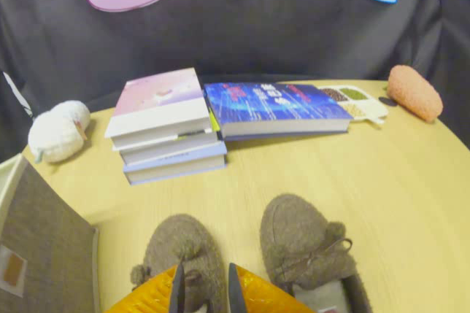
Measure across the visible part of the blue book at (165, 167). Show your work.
Physical size ≈ 17.3 cm
Endpoints: (126, 177), (225, 153)
Size in pixels = √((225 - 126)² + (177 - 153)²) = 102 px
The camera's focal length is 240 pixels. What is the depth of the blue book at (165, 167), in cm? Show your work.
Distance = focal length × physical size / size in pixels = 240 × 17.3 / 102 = 40.7 cm
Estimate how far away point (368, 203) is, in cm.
30.9
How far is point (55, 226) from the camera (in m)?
0.223
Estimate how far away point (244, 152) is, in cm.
42.4
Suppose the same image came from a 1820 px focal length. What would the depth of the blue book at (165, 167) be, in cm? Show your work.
Distance = focal length × physical size / size in pixels = 1820 × 17.3 / 102 = 308.7 cm
